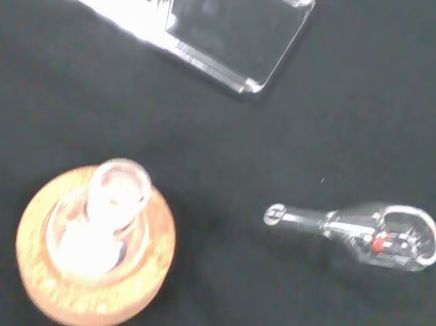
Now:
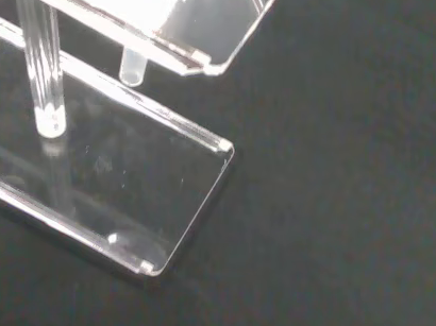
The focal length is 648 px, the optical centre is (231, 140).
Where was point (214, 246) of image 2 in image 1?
[301, 76]
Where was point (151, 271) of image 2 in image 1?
[251, 90]
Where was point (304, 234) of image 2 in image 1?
[373, 72]
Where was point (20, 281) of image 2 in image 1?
[151, 89]
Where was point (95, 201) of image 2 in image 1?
[204, 35]
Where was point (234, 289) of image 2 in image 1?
[319, 108]
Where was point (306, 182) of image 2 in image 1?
[374, 33]
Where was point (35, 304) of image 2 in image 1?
[164, 106]
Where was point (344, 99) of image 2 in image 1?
out of view
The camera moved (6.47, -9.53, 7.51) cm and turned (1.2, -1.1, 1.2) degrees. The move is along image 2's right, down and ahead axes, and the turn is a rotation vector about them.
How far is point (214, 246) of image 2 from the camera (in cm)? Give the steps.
Same point in image 1: (301, 76)
Lens distortion: small
With the camera's turn undone = (301, 76) rotated by (-1.2, 1.1, -1.2) degrees = (312, 88)
Disparity in y = 88 − 246 = -158 px
Pixels from centre = 88 − 140 = -52 px
Depth = (focal length × move down − pixels from centre × move ahead) / disparity = (648 × (-9.53) − (-52) × 7.51) / (-158) = (-6175.44 − (-390.52)) / (-158) = -5784.92 / (-158) = 36.6 cm
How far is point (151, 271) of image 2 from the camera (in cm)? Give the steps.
Same point in image 1: (251, 90)
Lens distortion: small
With the camera's turn undone = (251, 90) rotated by (-1.2, 1.1, -1.2) degrees = (263, 103)
Disparity in y = 103 − 271 = -168 px
Pixels from centre = 103 − 140 = -37 px
Depth = (focal length × move down − pixels from centre × move ahead) / disparity = (648 × (-9.53) − (-37) × 7.51) / (-168) = (-6175.44 − (-277.87)) / (-168) = -5897.57 / (-168) = 35.1 cm
